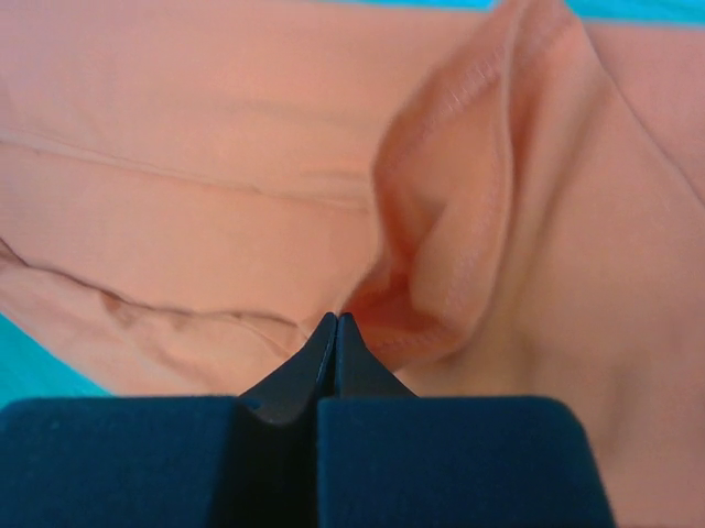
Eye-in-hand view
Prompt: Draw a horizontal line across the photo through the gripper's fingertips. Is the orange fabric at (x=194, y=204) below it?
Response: No

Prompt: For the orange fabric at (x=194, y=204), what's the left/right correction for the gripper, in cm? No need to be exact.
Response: Left: 8 cm

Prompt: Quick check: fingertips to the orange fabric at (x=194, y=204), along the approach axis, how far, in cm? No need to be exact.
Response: ~10 cm

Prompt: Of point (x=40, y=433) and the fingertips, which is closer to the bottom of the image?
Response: Point (x=40, y=433)

